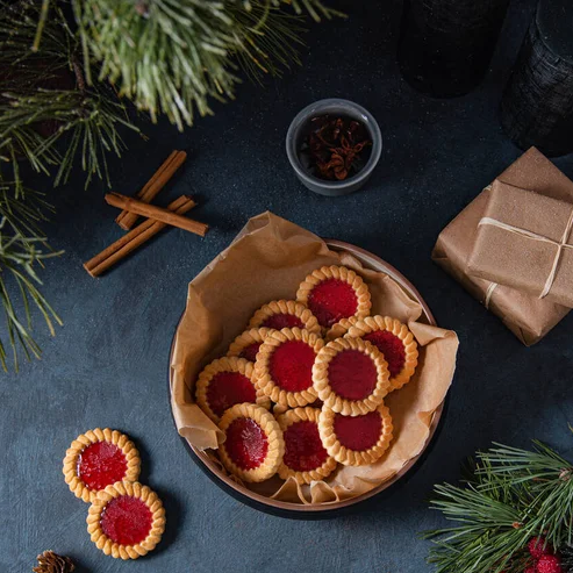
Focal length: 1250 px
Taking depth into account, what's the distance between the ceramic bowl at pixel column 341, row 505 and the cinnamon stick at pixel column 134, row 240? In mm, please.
Roughly 242 mm.
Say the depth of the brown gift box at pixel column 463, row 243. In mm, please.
Roughly 852 mm.
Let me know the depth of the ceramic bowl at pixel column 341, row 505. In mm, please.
Roughly 826 mm.
